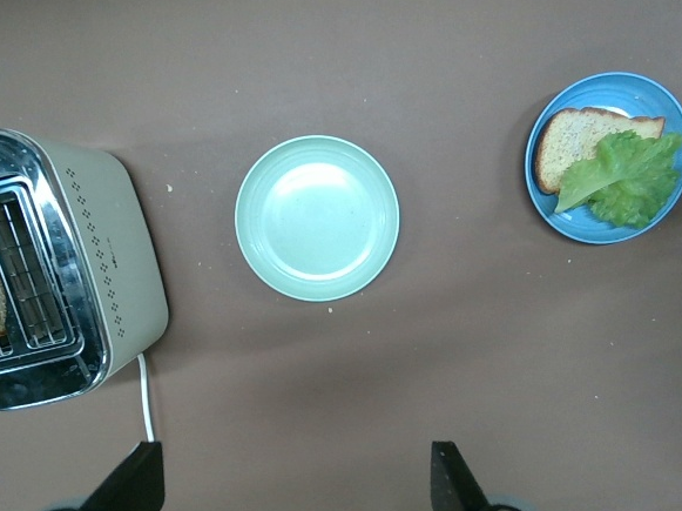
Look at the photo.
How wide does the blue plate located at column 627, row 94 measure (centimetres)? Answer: The blue plate located at column 627, row 94: about 20.1 centimetres.
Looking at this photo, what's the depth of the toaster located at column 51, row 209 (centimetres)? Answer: Estimated at 39.2 centimetres.
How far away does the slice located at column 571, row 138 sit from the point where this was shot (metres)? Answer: It's 0.537 metres away.
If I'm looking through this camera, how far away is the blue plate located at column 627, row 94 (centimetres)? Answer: Estimated at 54.2 centimetres.
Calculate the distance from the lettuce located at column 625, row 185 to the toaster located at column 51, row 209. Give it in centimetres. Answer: approx 60.0 centimetres
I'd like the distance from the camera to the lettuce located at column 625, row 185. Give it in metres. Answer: The lettuce located at column 625, row 185 sits about 0.521 metres away.
